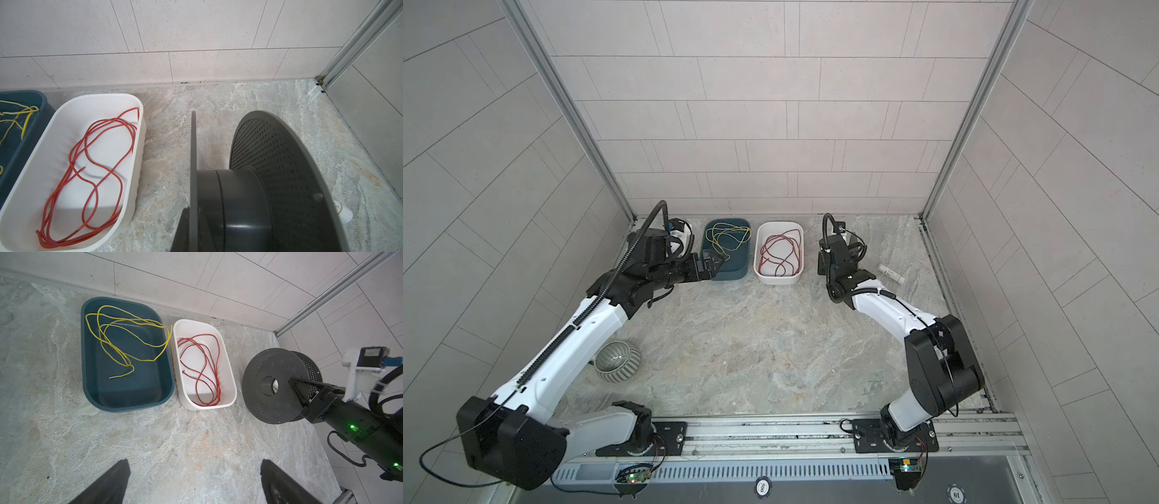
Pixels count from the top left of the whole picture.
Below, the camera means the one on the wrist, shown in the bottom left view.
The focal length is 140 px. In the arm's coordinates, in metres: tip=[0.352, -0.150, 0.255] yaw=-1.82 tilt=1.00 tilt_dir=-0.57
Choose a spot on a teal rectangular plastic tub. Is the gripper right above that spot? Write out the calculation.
Teal rectangular plastic tub: pixel (84, 350)
Where the gripper would land: (141, 463)
Gap right in the image ≈ -0.134 m
Gap up in the image ≈ 0.173 m
Image right, in the arm's axes = (cos(yaw), sin(yaw)) = (cos(-1.82), sin(-1.82)) = (-0.247, -0.969)
Image up, in the arm's axes = (-sin(yaw), cos(yaw)) = (0.969, -0.247)
Move = gap right × image right + gap up × image up = -0.134 × (-0.247, -0.969) + 0.173 × (0.969, -0.247) = (0.201, 0.087) m
Goal = tip + move = (0.352, -0.150) + (0.201, 0.087) = (0.553, -0.063) m
Length of the move = √(0.201² + 0.087²) = 0.219 m
Lined up (within 0.02 m)? 0.219 ≥ 0.02, so no
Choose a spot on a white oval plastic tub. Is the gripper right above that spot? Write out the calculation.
White oval plastic tub: pixel (225, 361)
Where the gripper would land: (141, 463)
Gap right in the image ≈ 0.194 m
Gap up in the image ≈ 0.252 m
Image right, in the arm's axes = (cos(yaw), sin(yaw)) = (cos(-1.82), sin(-1.82)) = (-0.247, -0.969)
Image up, in the arm's axes = (-sin(yaw), cos(yaw)) = (0.969, -0.247)
Move = gap right × image right + gap up × image up = 0.194 × (-0.247, -0.969) + 0.252 × (0.969, -0.247) = (0.196, -0.250) m
Goal = tip + move = (0.352, -0.150) + (0.196, -0.250) = (0.548, -0.400) m
Length of the move = √(0.196² + (-0.250)²) = 0.318 m
Lined up (within 0.02 m)? 0.318 ≥ 0.02, so no
